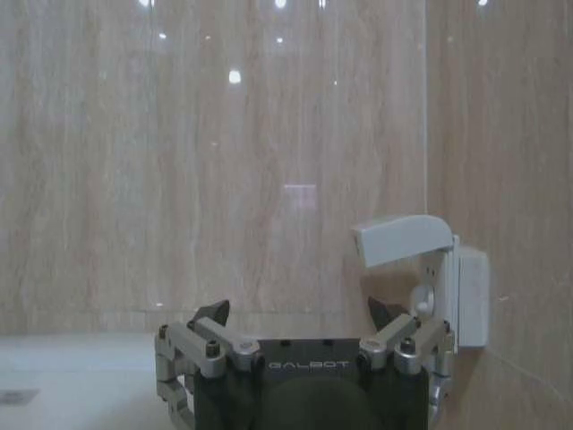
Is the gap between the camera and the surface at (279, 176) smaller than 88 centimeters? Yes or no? yes
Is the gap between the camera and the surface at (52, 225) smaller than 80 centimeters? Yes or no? yes
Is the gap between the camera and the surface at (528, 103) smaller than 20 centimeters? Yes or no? no
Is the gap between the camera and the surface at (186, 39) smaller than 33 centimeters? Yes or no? no
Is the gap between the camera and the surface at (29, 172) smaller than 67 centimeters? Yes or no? yes
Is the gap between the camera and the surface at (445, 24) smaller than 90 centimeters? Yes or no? yes
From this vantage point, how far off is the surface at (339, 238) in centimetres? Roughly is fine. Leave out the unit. 46
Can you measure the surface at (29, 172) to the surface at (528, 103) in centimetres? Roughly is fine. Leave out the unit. 71
